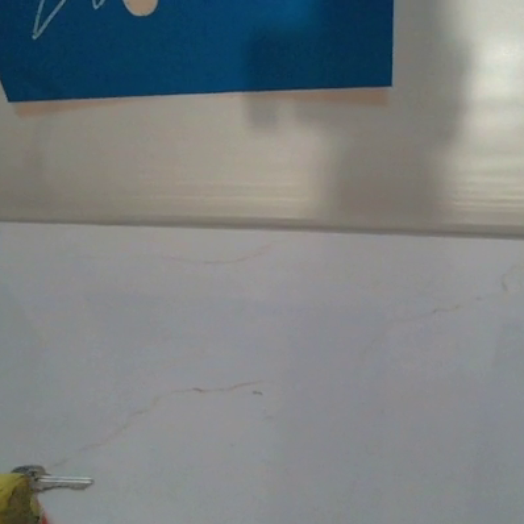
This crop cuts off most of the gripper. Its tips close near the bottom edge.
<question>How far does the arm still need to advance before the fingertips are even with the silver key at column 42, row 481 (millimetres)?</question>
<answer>The silver key at column 42, row 481 is 156 mm ahead.</answer>
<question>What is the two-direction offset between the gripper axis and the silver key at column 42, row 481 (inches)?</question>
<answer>It's 5.7 in left and 5.9 in down.</answer>
